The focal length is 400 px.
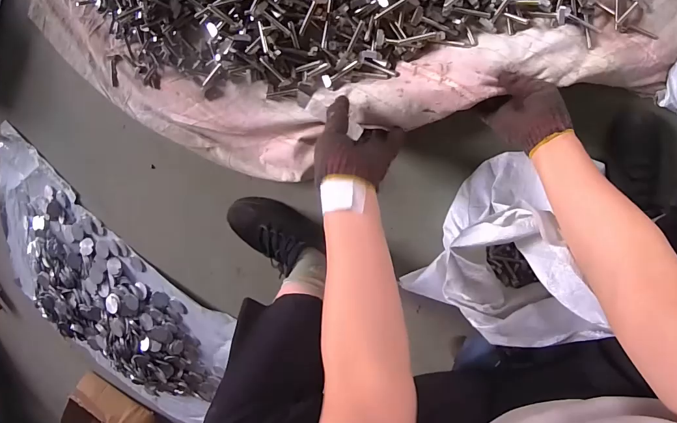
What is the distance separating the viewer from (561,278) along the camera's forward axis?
373 millimetres

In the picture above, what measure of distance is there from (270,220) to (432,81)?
32.5cm

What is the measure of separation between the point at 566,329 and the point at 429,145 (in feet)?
1.005

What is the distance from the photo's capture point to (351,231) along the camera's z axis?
1.309 ft

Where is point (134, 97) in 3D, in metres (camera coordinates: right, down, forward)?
(-0.388, -0.186, 0.648)

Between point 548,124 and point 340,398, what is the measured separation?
1.154ft

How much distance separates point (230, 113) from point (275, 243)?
8.21 inches

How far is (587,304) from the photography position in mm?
353

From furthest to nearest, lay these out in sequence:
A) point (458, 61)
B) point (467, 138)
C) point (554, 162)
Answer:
point (467, 138) → point (458, 61) → point (554, 162)

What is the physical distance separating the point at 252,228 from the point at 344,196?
26.1 cm

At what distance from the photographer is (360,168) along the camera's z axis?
42.8 centimetres

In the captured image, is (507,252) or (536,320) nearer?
(536,320)

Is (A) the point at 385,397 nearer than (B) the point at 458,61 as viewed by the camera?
Yes

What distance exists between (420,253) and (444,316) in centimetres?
14.6

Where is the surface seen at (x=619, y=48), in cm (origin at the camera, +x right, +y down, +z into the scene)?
(36.0, -21.0, 39.3)

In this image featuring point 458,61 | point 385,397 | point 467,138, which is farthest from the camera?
point 467,138

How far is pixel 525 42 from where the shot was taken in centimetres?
42.0

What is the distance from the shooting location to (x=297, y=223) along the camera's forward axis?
2.024 ft

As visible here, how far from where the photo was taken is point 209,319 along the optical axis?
858mm

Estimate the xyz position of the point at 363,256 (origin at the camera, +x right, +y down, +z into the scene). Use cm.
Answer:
(2.4, 4.4, 38.9)

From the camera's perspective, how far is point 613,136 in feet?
1.505

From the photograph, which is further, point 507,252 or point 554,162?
point 507,252

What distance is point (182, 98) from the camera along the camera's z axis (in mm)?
618
